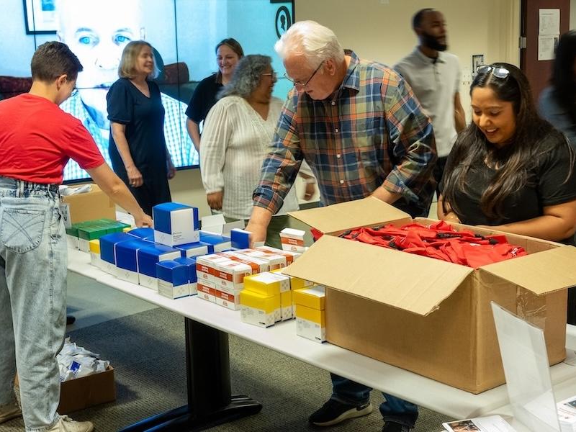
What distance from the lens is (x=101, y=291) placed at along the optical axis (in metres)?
4.60

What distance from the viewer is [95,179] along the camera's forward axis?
252cm

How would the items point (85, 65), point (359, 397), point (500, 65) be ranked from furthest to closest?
point (85, 65)
point (359, 397)
point (500, 65)

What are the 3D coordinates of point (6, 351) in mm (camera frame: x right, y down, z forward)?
(-1032, 497, 2635)

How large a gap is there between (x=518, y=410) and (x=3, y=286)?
1.88 metres

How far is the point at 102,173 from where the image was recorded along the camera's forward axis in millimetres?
2518

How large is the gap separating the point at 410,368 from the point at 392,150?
3.44 ft

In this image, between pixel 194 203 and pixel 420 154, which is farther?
pixel 194 203

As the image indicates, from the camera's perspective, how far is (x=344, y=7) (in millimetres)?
6290

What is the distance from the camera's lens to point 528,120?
2.01 m

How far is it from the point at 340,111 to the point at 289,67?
24 cm

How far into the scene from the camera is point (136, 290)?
90.4 inches

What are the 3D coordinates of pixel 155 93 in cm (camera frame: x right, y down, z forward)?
(-78, -72, 424)

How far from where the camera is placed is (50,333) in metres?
2.47

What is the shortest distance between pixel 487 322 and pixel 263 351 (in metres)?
2.16

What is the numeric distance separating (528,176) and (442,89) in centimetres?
216

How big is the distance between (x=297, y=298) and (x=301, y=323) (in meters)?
0.07

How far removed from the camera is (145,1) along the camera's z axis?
5.13 meters

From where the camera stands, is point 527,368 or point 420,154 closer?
point 527,368

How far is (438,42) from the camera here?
3964 millimetres

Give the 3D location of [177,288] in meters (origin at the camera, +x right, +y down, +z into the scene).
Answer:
(-0.33, 0.22, 2.15)

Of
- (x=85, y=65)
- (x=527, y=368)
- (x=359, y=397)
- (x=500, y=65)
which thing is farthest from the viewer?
(x=85, y=65)

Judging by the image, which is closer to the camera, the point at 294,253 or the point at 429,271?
the point at 429,271
